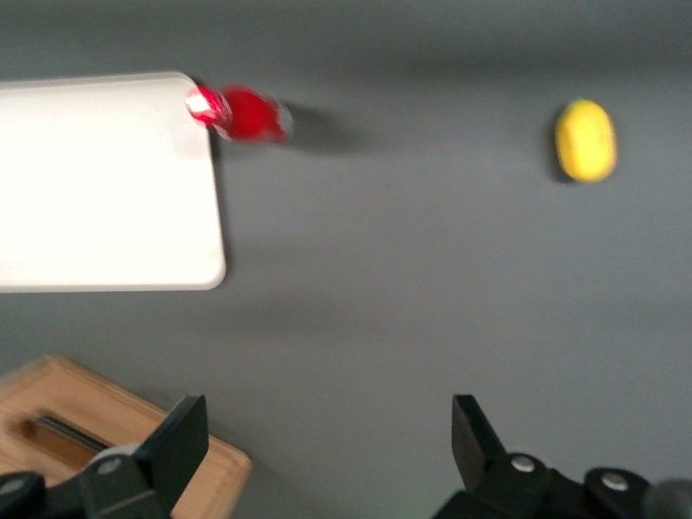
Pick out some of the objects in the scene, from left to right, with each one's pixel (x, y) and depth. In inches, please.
wooden box: [92, 404]; 22.7 in
white tray: [106, 183]; 20.9 in
red bottle: [237, 112]; 14.3 in
yellow oval object: [585, 136]; 17.2 in

